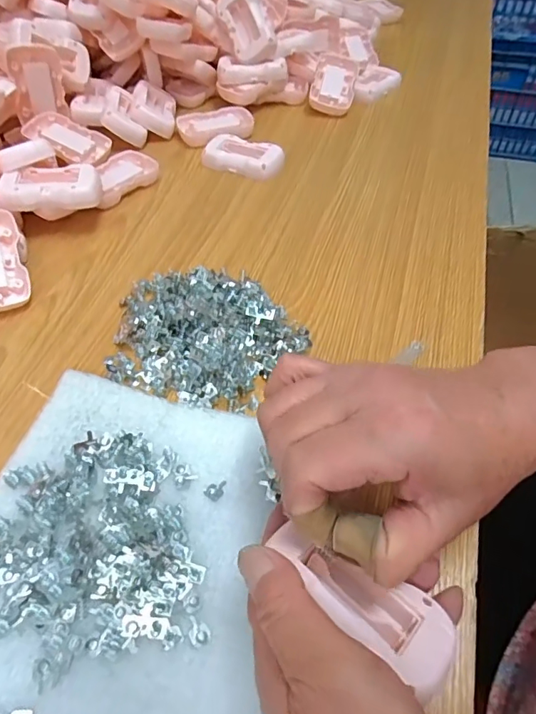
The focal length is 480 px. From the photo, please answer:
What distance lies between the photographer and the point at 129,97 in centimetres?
57.9

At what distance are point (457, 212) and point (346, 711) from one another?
17.55 inches

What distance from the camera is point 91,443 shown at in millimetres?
294

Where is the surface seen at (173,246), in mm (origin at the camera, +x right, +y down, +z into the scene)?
(-89, -105, 453)

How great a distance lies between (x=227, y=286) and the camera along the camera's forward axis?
383mm

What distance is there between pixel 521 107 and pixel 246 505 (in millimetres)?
2010

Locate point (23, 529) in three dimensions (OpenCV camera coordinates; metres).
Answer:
(-0.134, 0.095, 0.264)

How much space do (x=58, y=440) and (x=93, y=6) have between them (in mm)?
523

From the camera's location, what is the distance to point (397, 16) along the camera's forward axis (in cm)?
82.2

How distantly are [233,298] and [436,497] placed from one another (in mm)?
217

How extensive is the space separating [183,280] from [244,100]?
33.5 centimetres

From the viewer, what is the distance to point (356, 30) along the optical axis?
0.706 m

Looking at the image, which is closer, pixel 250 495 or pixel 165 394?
pixel 250 495

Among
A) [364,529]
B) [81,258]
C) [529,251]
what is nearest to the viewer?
[364,529]

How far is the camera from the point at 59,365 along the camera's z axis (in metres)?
0.354

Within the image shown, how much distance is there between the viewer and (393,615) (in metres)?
0.220

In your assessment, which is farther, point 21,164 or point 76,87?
point 76,87

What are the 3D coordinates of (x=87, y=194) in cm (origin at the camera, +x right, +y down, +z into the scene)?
(-16.3, -14.6, 42.9)

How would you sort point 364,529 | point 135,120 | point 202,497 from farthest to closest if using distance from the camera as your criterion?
point 135,120
point 202,497
point 364,529

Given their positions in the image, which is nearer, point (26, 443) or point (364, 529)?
point (364, 529)

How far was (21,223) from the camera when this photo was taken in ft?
1.481

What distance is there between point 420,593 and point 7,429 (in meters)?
0.269

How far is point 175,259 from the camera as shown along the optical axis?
440mm
